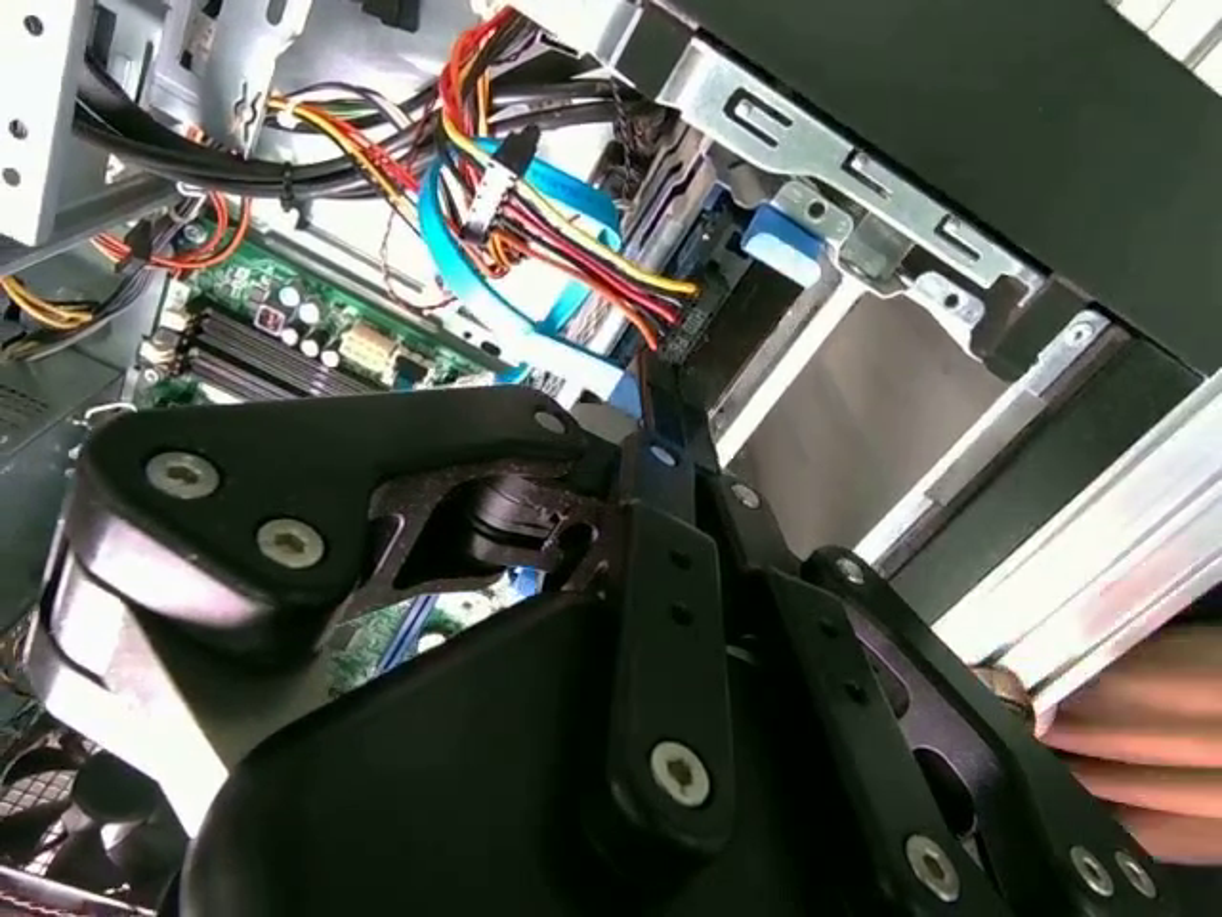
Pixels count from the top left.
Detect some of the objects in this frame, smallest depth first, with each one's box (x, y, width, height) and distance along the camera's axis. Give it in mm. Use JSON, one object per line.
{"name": "metal drive bracket", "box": [514, 0, 530, 352], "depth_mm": 139}
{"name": "colored wire bundle", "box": [435, 10, 264, 338], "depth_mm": 153}
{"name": "metal drive bracket", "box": [855, 311, 256, 262], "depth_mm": 179}
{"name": "colored wire bundle", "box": [269, 84, 184, 227], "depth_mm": 229}
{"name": "metal drive bracket", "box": [149, 0, 164, 153], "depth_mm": 230}
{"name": "colored wire bundle", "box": [0, 277, 92, 54], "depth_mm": 277}
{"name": "colored wire bundle", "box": [94, 193, 158, 80], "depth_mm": 286}
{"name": "green circuit board", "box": [136, 239, 364, 168], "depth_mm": 310}
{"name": "black memory slot", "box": [195, 311, 185, 84], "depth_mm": 314}
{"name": "black computer fan", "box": [0, 745, 187, 161], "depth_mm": 319}
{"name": "black memory slot", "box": [187, 348, 113, 53], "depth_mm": 323}
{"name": "metal drive bracket", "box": [936, 376, 286, 337], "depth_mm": 379}

